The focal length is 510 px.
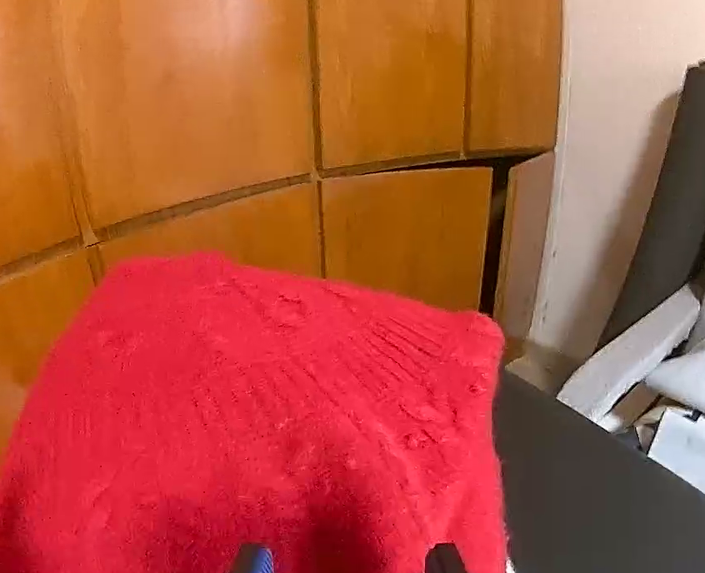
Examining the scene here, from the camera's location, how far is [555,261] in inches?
58.43

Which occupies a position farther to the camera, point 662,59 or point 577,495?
point 662,59

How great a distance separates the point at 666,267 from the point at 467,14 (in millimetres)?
675

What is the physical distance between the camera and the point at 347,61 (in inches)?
32.86

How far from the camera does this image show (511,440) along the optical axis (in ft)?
1.63

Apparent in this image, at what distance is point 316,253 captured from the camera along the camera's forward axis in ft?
2.99

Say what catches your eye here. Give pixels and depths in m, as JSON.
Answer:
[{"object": "dark round table", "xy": [651, 555], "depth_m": 0.347}]

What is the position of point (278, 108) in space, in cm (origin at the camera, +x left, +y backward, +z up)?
(11.3, -77.9, 28.9)

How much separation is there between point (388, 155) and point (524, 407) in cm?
57.4

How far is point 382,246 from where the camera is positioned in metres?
1.00

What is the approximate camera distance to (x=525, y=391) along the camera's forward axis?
1.886 ft

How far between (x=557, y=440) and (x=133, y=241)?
2.010 feet

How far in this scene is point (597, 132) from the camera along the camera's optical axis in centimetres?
126.1

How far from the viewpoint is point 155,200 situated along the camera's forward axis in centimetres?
69.8

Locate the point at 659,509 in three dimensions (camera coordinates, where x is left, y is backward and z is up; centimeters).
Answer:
(-30.2, -39.6, -19.6)

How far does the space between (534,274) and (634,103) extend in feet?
1.87

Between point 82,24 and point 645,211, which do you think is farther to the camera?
point 645,211

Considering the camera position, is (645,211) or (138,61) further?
(645,211)
